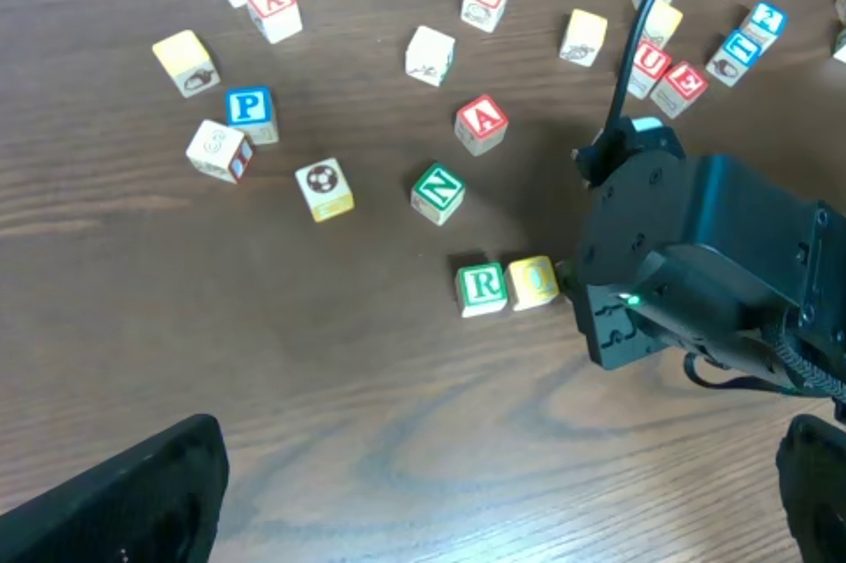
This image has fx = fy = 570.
At what distance from the camera does the brown wooden table at (143, 369) appear?
0.368 metres.
Tell me the width of the pale yellow-faced wooden cube at (532, 283) in the real world.
0.033 metres.
